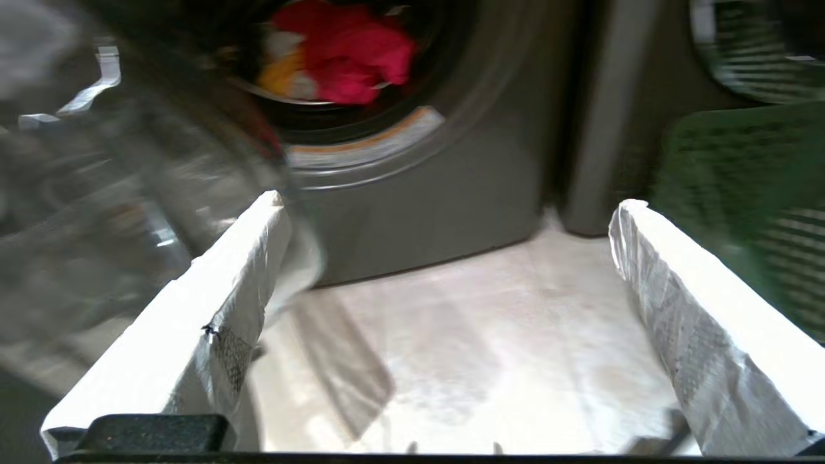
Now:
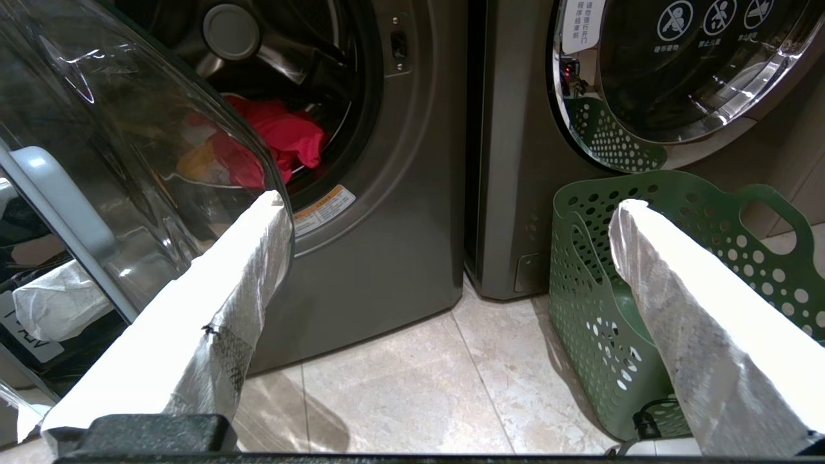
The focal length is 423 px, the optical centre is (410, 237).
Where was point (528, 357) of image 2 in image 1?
[607, 299]
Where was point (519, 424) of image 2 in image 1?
[588, 363]
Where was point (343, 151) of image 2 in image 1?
[431, 67]
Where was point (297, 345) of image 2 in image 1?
[374, 261]
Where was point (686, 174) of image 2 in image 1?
out of view
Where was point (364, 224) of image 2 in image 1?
[448, 148]
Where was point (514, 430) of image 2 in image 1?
[582, 369]
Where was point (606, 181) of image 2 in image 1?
[737, 113]
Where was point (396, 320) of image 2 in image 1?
[472, 246]
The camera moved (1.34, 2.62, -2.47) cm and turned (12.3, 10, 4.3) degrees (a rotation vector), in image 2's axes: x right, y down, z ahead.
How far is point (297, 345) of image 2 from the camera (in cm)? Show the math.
Match in image 1: (374, 261)
Lens distortion: small
Without the rotation = (374, 261) rotated by (-12.3, -10, -4.3) degrees = (300, 363)
Parallax in y = 363 − 345 = 18 px
Pixels from centre = 363 − 237 = 126 px
Depth = (focal length × move down − pixels from centre × move ahead) ÷ parallax = (423 × 2.62 − 126 × (-2.47)) ÷ 18 = (1108.26 − (-311.22)) ÷ 18 = 1419.48 ÷ 18 = 78.9 cm
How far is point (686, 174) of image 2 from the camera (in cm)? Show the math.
Match in image 1: out of view, so can't triangulate
Depth ≈ 73.8 cm
